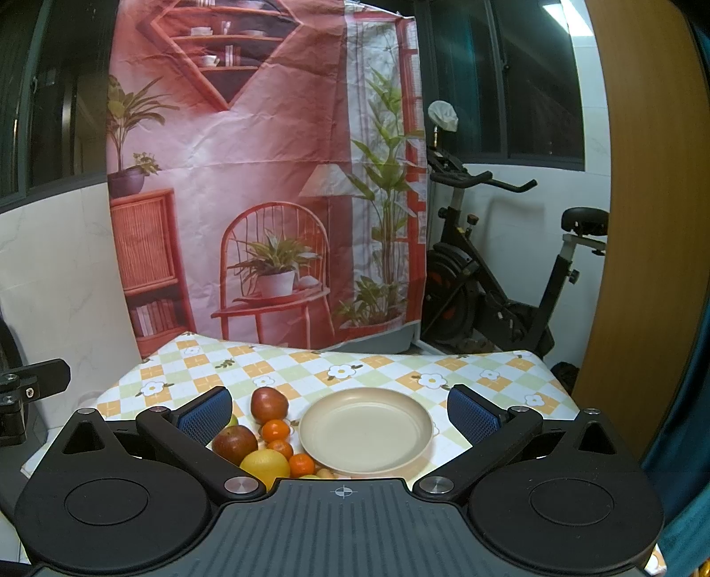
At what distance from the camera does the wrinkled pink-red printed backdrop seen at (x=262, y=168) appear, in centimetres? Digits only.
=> 101.1
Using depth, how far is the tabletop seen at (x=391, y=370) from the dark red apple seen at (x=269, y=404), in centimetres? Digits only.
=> 27.4
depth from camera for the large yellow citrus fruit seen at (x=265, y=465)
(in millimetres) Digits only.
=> 362
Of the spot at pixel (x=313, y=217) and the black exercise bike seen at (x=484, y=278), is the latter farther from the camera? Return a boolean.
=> true
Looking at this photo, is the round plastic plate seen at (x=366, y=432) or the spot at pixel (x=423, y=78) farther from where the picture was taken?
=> spot at pixel (x=423, y=78)
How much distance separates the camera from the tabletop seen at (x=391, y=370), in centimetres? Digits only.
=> 65.6
